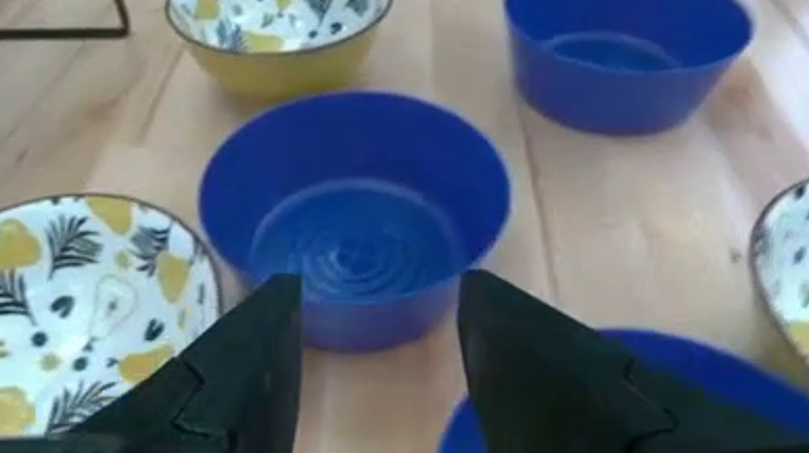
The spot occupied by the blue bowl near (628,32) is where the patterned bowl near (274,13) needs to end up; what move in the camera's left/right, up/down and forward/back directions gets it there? 209 millimeters right, then 16 millimeters down, then 20 millimeters back.
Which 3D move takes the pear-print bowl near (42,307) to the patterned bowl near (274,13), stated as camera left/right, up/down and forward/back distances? 78 millimeters right, then 153 millimeters up, then 157 millimeters forward.
